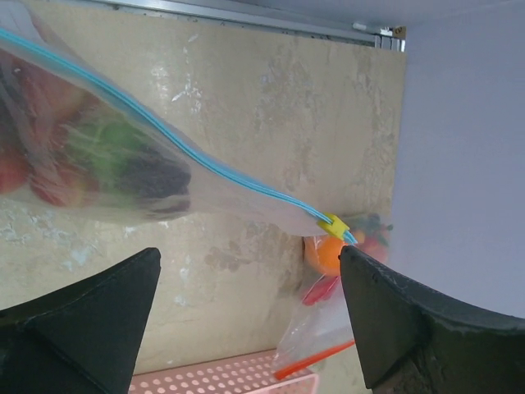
What horizontal direction, left or right, takes the bag at pixel [86, 152] to the pink basket at pixel [243, 373] in this picture? right
Toward the pink basket at pixel [243, 373] in the image: is the bag at pixel [86, 152] moved up or down? down
If the robot picked up the bag at pixel [86, 152] and carried it to the pink basket at pixel [243, 373], would that object end up farther from the camera or closer to it than where it started? farther
